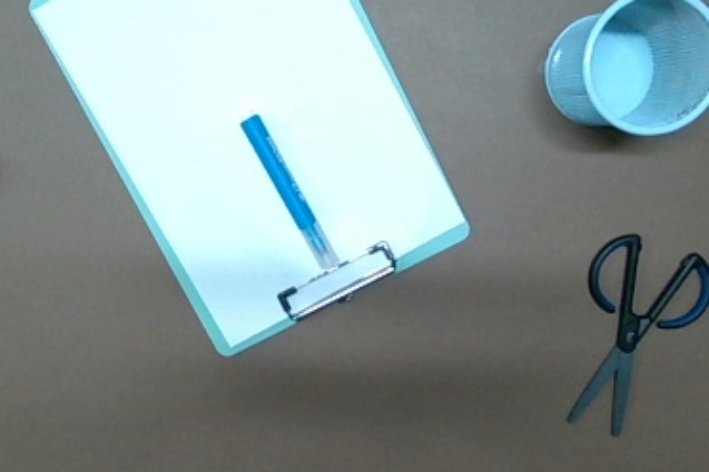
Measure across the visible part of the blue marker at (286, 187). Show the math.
True span ≈ 13.1 cm
Edges: (248, 117), (331, 268)
Span in pixels = √((331 - 248)² + (268 - 117)²) = 172 px
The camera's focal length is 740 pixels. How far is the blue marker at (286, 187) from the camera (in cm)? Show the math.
Depth = focal length × true span / span in pixels = 740 × 13.1 / 172 = 56.4 cm
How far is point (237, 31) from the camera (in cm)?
55.3
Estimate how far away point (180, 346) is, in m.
0.595
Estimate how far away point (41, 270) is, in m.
0.587
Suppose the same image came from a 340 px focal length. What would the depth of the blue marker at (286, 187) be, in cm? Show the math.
Depth = focal length × true span / span in pixels = 340 × 13.1 / 172 = 25.9 cm
